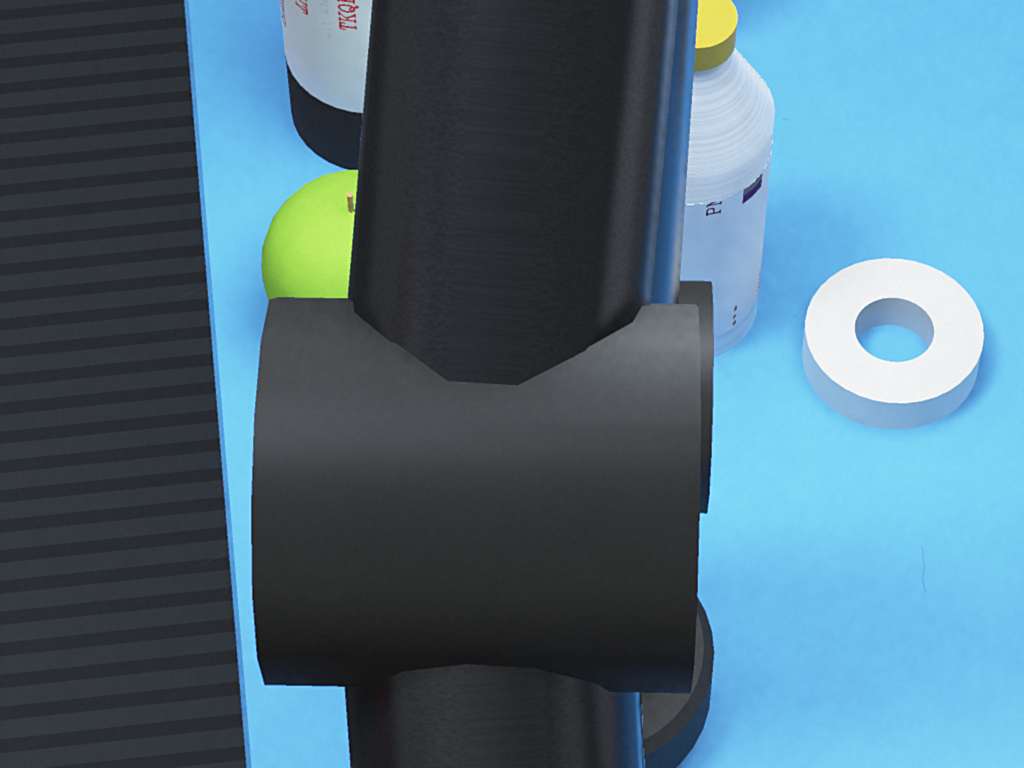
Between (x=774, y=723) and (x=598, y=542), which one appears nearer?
(x=598, y=542)

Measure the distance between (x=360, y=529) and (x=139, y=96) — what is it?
1631mm

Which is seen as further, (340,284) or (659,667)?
(340,284)

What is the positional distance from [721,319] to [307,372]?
698mm

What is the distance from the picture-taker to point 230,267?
135.2 centimetres

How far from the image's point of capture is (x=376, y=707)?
0.64 m

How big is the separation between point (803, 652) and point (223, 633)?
30.71 inches

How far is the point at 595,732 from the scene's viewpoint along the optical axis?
63.7 cm

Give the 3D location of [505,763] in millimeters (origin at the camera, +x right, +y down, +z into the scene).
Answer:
(-1, 73, 631)

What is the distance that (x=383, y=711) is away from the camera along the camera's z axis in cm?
63.8

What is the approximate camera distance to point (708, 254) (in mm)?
1264

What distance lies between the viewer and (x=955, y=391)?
1.30 meters

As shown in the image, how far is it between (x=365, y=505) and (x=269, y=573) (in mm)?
23

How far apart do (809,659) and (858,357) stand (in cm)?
13.1

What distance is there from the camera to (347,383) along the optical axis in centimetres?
61.6

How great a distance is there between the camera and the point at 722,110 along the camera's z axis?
1213mm

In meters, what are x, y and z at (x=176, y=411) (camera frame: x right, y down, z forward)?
(-0.212, 0.017, 2.063)

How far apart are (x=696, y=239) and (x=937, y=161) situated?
171 millimetres

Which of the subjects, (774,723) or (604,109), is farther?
(774,723)

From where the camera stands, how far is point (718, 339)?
131.5 centimetres

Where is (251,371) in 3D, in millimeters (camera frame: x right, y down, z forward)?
(-105, -5, 1322)
